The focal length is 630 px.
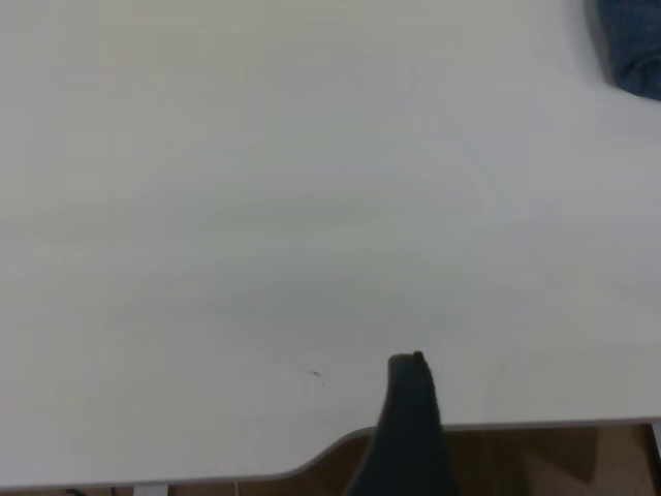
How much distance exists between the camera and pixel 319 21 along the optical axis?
0.522 metres

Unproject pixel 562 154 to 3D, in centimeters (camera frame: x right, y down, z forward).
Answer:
(16.2, -7.3, 46.0)

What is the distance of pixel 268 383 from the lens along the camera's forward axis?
367 mm

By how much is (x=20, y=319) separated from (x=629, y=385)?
0.364 m

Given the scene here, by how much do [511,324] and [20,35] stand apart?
43.1 centimetres

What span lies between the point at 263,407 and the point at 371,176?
17.8cm

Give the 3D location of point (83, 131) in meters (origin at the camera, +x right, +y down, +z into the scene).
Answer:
(-0.181, -0.088, 0.453)

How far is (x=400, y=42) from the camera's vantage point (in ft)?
1.674

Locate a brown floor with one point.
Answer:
(537, 461)

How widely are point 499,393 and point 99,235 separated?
26.9cm

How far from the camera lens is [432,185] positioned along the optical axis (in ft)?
1.447

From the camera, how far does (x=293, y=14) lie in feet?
1.720

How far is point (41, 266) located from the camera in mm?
401

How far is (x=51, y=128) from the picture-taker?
454 millimetres

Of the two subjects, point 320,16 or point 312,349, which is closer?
point 312,349

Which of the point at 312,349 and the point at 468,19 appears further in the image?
the point at 468,19

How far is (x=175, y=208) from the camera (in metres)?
0.425

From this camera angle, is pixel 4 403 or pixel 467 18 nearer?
pixel 4 403

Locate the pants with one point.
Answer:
[636, 48]
